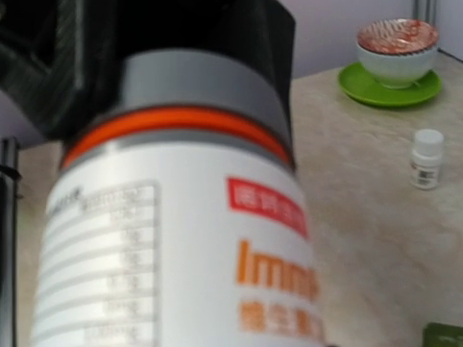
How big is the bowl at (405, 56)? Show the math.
Real span ~ 11.1 cm
Edges: (357, 54), (436, 54)
Apparent span = 436 - 357 = 79 px
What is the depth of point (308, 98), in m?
0.703
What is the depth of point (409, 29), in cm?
69.6
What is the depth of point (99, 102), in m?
0.088
